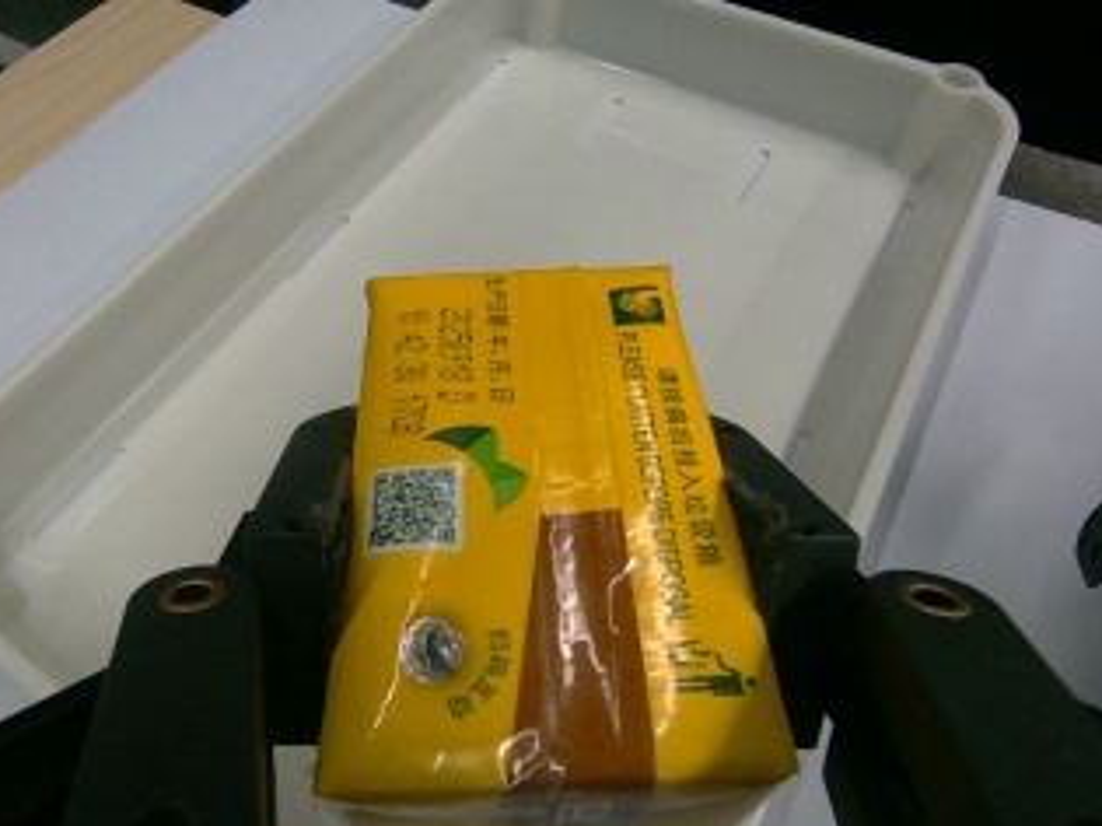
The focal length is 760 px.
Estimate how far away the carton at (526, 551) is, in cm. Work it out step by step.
True span ≈ 4.1 cm
Opposite edges: (355, 551), (739, 551)
Apparent span = 739 - 355 = 384 px
Depth = focal length · true span / apparent span = 760 · 4.1 / 384 = 8.1 cm
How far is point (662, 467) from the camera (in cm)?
8.6
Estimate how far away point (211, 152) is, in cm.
30.5
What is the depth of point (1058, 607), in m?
0.201
